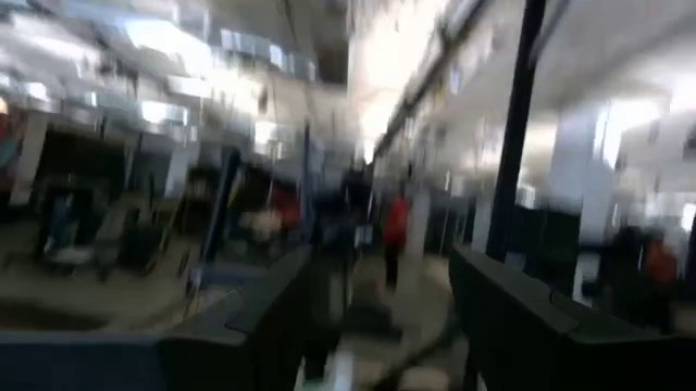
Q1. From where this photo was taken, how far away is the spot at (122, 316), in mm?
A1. About 2970 mm.

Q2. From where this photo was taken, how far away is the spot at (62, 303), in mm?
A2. About 2988 mm.

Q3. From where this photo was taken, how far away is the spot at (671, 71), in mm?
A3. About 2722 mm.

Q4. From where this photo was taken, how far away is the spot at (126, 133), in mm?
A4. About 4190 mm.

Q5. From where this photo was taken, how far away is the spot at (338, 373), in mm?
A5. About 339 mm.

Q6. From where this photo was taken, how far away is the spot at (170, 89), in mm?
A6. About 4076 mm.

